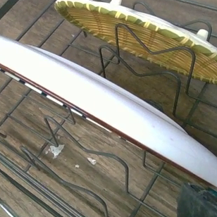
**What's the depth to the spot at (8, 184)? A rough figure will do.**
29 cm.

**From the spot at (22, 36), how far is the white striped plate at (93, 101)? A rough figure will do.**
33 cm.

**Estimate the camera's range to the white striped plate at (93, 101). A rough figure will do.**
11 cm.

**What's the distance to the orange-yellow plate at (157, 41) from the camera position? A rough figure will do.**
25 cm.

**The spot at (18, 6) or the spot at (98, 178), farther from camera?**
The spot at (18, 6).

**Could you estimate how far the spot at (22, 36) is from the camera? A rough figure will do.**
39 cm.

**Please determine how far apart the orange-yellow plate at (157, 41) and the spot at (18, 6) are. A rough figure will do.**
29 cm.

